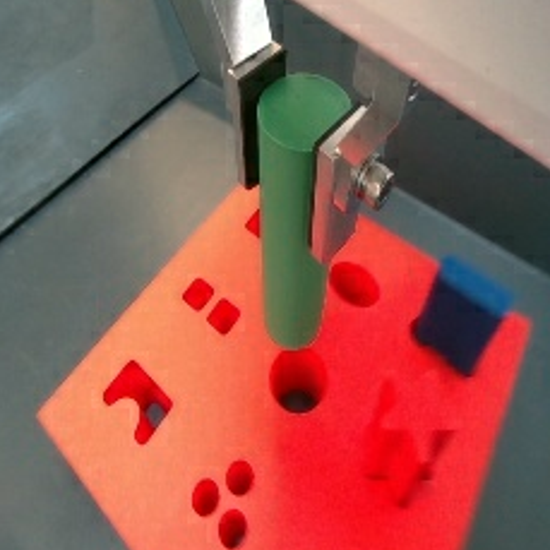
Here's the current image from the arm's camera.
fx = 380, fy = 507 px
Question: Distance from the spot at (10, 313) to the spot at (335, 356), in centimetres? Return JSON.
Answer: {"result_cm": 28.8}

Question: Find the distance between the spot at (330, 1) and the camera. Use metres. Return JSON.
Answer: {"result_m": 0.078}

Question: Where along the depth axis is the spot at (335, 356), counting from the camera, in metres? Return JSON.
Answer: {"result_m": 0.243}

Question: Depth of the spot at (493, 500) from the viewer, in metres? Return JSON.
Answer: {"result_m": 0.244}

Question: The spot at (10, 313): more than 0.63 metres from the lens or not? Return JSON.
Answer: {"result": false}

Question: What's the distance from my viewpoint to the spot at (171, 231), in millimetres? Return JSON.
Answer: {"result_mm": 368}

